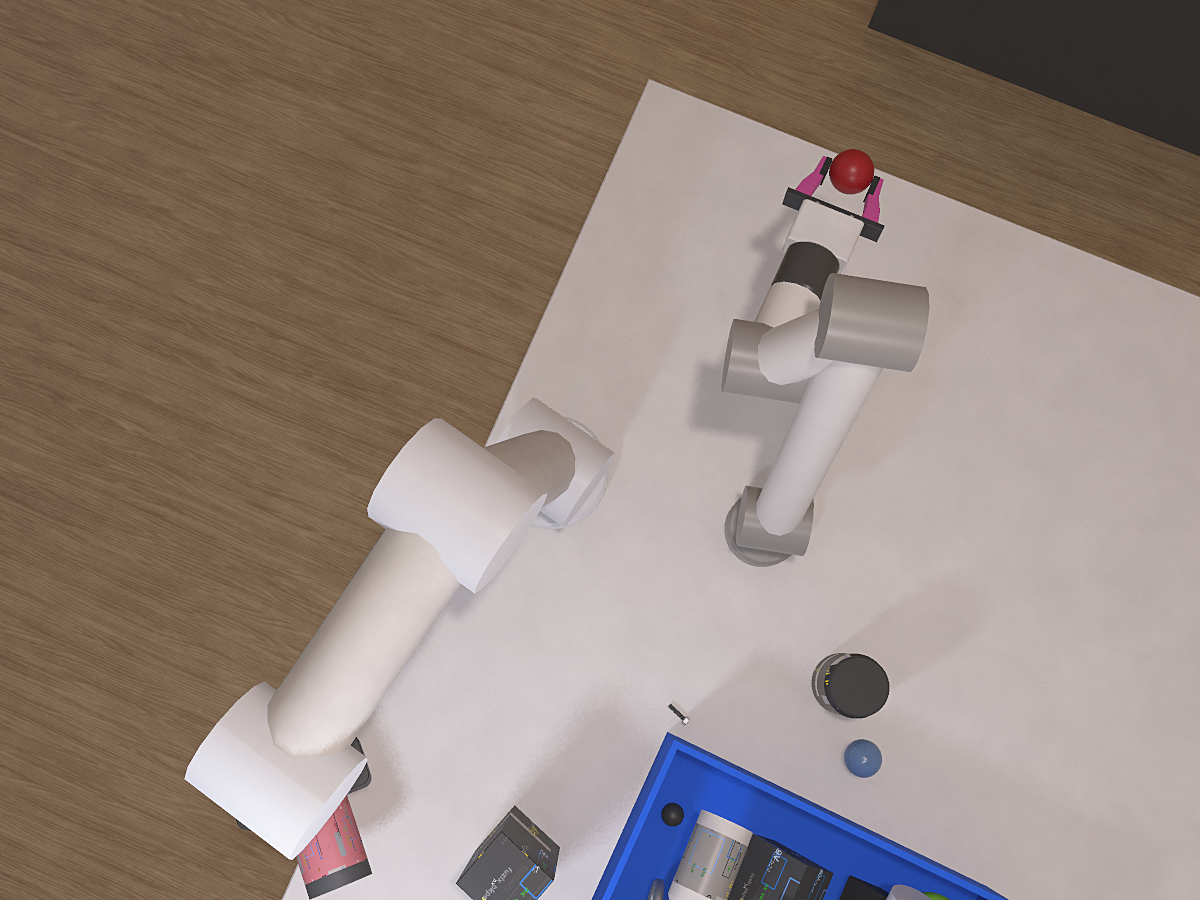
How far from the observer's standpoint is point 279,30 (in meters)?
2.352

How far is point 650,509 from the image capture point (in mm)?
1389

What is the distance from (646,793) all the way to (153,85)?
1.809 meters

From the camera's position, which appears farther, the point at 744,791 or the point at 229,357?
the point at 229,357

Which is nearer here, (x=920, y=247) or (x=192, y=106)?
(x=920, y=247)

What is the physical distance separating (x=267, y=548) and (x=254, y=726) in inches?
50.28

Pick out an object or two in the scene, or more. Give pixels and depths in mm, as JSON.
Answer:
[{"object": "jar", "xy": [850, 685], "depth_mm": 1256}]

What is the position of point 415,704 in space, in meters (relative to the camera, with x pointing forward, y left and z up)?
(1.350, 0.215, -0.296)

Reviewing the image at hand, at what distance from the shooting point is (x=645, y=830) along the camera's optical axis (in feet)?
4.346

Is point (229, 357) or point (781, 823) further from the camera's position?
point (229, 357)

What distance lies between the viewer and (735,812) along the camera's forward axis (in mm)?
1328

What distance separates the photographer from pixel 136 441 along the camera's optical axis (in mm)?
2210

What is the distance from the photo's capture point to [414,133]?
2316 mm

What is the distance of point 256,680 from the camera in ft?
7.009

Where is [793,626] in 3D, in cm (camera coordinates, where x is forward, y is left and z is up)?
(136.7, -22.8, -20.8)

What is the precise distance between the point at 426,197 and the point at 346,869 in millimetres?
1458

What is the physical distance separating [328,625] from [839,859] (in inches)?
27.38

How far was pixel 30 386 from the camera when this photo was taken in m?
2.228
